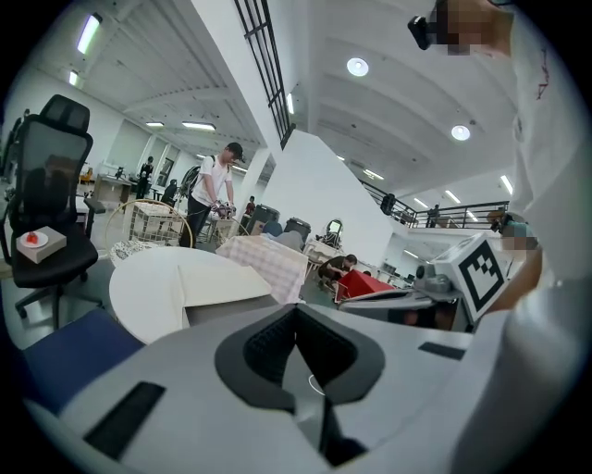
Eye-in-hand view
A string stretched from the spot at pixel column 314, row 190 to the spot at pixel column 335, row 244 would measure 1.62 m.
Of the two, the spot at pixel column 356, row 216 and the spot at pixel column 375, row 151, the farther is the spot at pixel column 375, row 151.
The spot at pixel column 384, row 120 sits 3.79 m from the camera.
